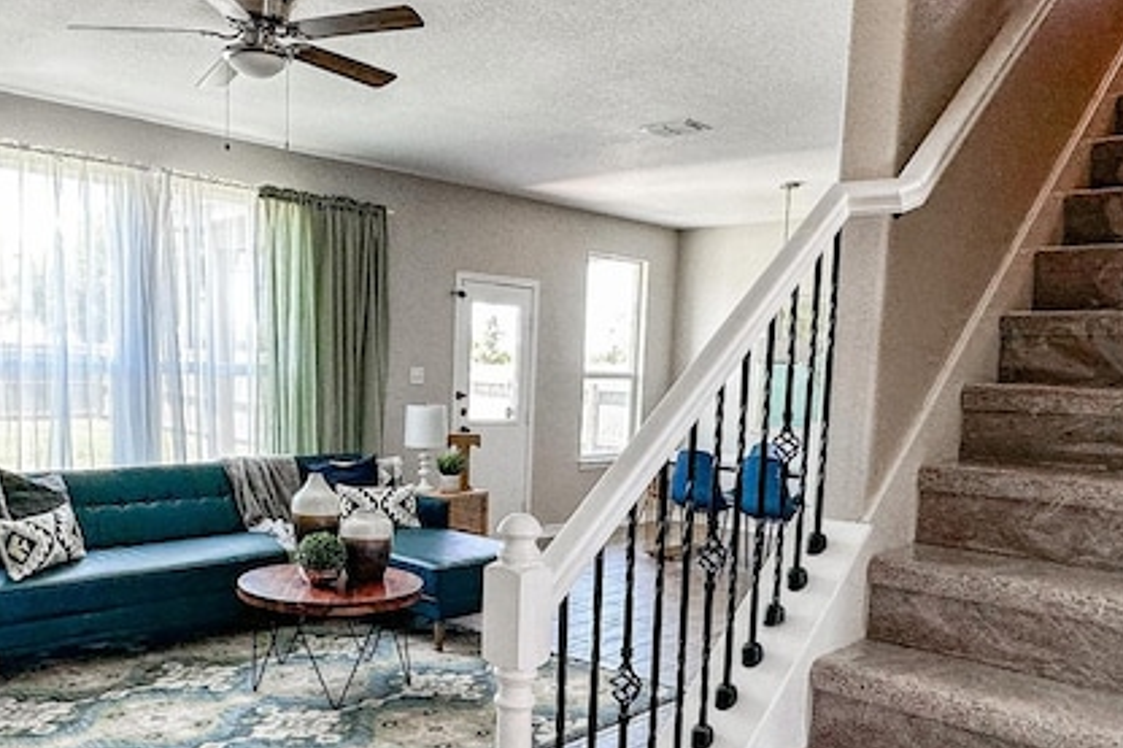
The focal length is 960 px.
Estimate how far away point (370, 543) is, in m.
4.14
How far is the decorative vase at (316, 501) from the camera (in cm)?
437.1
